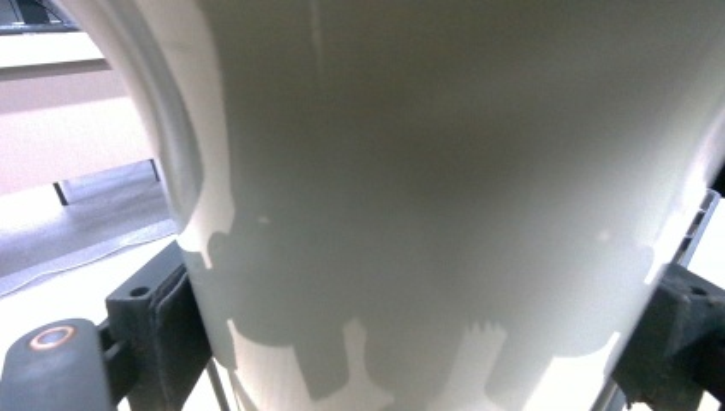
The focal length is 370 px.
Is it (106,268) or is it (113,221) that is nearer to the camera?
(106,268)

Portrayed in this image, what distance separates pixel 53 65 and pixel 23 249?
0.886 m

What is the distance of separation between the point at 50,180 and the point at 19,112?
221 millimetres

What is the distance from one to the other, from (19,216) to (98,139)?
922mm

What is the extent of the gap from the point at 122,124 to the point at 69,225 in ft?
2.444

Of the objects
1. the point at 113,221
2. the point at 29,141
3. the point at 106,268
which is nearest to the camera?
the point at 106,268

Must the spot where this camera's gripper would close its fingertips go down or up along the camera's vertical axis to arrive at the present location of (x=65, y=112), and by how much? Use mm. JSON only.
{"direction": "up", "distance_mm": 301}

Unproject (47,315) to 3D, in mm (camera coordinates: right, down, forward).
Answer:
(-224, 78, 261)

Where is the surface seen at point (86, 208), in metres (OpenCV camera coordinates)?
(-1.356, 0.011, 1.806)

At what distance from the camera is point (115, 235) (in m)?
1.611

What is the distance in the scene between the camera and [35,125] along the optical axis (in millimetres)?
1110

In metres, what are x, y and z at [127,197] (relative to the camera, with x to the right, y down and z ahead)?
(-1.205, -0.041, 1.889)

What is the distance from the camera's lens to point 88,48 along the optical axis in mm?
1142

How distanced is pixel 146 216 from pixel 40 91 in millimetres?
750

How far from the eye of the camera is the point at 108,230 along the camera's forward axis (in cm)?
164.5

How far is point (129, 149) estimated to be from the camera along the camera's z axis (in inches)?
52.27

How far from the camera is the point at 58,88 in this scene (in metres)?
1.122

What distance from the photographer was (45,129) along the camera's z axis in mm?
1128

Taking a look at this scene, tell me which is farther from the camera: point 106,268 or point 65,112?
point 65,112

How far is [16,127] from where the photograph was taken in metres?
1.078

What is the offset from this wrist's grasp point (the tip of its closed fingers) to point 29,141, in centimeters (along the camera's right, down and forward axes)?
(-101.5, -20.2, 99.9)

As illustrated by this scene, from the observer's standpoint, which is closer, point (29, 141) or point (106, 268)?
point (106, 268)

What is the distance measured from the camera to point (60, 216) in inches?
68.44

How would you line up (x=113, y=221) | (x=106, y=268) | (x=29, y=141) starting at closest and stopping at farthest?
(x=106, y=268)
(x=29, y=141)
(x=113, y=221)

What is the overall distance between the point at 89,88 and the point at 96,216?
79.7 cm

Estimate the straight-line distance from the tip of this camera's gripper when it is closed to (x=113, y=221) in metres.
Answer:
1.962
